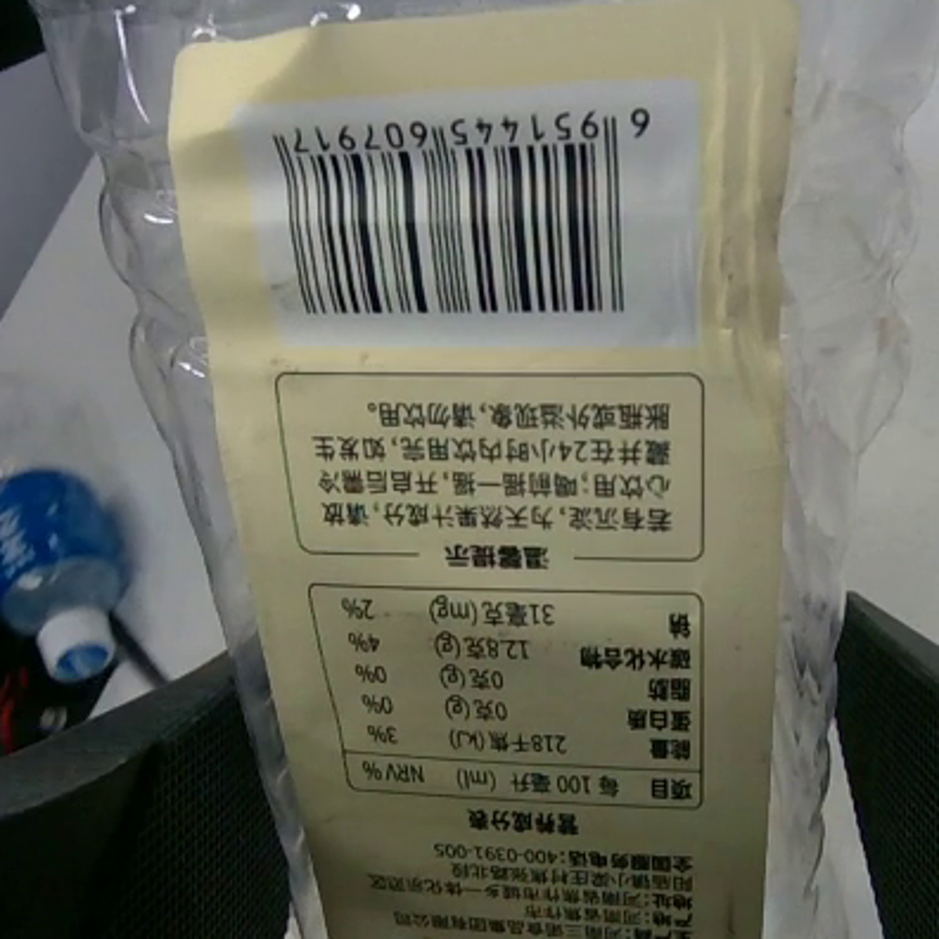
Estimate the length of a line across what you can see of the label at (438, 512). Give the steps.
Actual span ≈ 4.8 cm
Edge pixels: (238, 512), (781, 512)
Span in the image = 781 - 238 = 543 px
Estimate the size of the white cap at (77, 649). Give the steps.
Actual span ≈ 3.6 cm
Edge pixels: (67, 609), (85, 678)
Span in the image = √((85 - 67)² + (678 - 609)²) = 71 px
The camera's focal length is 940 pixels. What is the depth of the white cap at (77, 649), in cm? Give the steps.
Distance from the camera = focal length · actual span / span in the image = 940 · 3.6 / 71 = 47.7 cm
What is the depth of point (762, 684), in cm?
8.4
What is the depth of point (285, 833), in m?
0.103
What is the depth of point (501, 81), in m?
0.070
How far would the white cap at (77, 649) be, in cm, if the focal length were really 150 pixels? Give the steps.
Distance from the camera = focal length · actual span / span in the image = 150 · 3.6 / 71 = 7.6 cm
